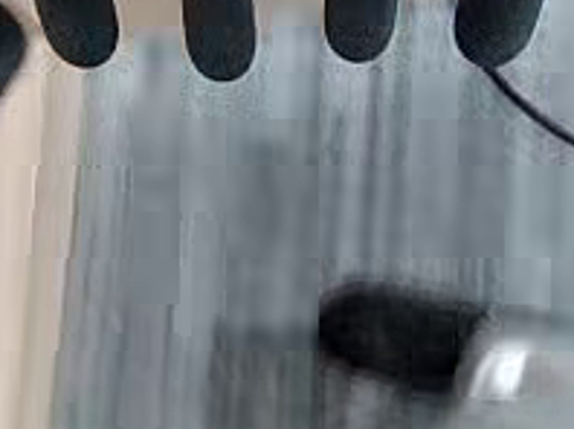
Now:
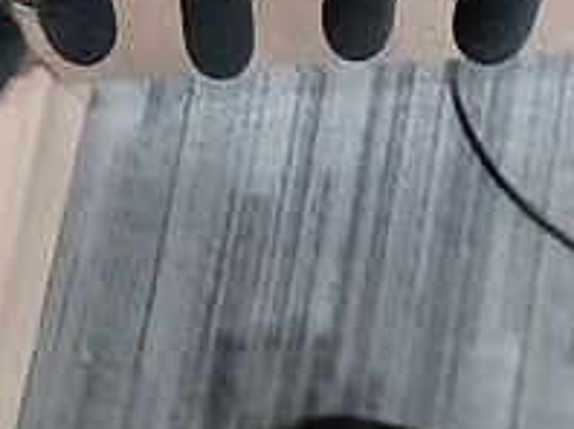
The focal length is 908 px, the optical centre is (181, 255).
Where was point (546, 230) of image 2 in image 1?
[567, 141]
